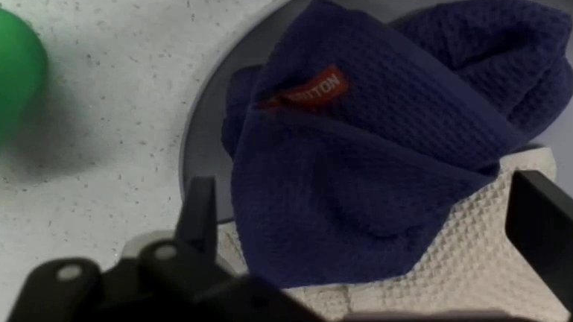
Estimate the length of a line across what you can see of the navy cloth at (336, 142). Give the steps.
Actual size ≈ 14.4 cm
Edge pixels: (223, 144), (530, 140)
Size in pixels = sqrt((530 - 223)^2 + (144 - 140)^2) = 307 px
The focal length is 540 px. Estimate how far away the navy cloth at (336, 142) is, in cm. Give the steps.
Depth = focal length * actual size / size in pixels = 540 * 14.4 / 307 = 25.3 cm
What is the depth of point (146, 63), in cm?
29.7
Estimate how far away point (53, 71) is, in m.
0.30
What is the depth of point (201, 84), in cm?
28.2
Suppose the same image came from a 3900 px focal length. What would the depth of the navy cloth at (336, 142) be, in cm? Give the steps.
Depth = focal length * actual size / size in pixels = 3900 * 14.4 / 307 = 182.9 cm
